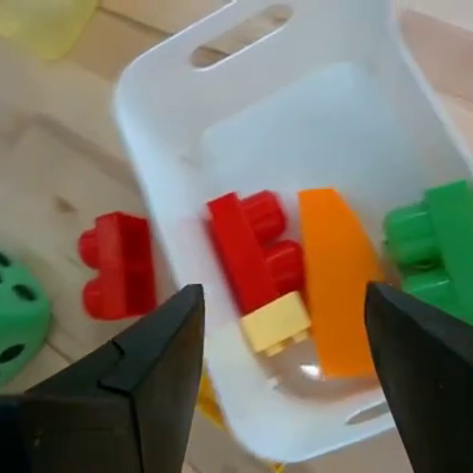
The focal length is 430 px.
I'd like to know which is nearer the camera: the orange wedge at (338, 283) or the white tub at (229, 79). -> The orange wedge is closer.
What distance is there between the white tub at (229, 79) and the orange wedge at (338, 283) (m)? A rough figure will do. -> It's about 0.13 m.
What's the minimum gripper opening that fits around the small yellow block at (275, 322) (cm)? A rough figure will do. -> Maybe 2 cm.
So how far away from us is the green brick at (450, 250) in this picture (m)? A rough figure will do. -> I'd estimate 0.18 m.
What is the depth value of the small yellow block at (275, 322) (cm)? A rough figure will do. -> 21 cm, roughly.
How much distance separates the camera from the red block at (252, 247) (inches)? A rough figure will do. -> About 9 in from the camera.
